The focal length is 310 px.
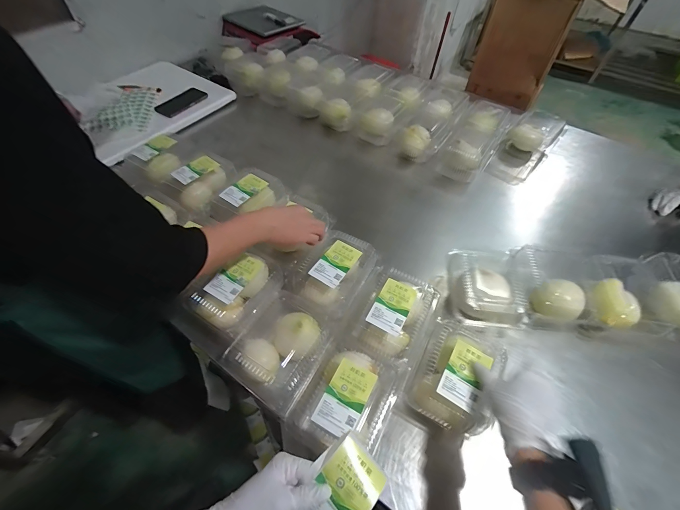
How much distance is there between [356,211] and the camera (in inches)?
49.44

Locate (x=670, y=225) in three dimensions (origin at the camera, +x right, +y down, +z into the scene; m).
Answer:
(0.891, -0.080, 0.844)

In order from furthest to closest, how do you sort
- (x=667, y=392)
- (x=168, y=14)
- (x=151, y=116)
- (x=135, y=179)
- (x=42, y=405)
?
(x=42, y=405)
(x=168, y=14)
(x=151, y=116)
(x=135, y=179)
(x=667, y=392)

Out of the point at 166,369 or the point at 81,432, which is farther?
the point at 81,432

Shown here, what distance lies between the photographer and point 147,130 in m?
0.972

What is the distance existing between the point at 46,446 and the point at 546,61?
2.505 meters

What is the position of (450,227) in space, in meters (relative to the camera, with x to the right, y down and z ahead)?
(0.366, -0.092, 1.039)

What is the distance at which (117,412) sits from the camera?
50.15 inches

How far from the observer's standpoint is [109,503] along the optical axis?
1106 millimetres

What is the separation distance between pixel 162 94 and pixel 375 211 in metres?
0.838

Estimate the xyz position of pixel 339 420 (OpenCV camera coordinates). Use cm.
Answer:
(0.0, 23.6, 44.8)

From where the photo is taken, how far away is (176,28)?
1180mm

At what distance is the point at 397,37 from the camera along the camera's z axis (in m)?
2.095

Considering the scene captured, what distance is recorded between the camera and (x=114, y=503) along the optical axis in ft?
3.618

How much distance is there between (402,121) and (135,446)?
1558mm

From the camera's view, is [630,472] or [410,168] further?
[410,168]

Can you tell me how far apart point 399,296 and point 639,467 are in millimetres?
467

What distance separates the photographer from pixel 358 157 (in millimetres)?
1076

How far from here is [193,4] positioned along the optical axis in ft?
3.875

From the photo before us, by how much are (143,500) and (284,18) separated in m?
1.903

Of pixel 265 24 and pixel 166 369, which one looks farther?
pixel 265 24

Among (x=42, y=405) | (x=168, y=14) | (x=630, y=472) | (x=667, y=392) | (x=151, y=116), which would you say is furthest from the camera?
(x=42, y=405)

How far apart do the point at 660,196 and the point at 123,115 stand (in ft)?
5.281
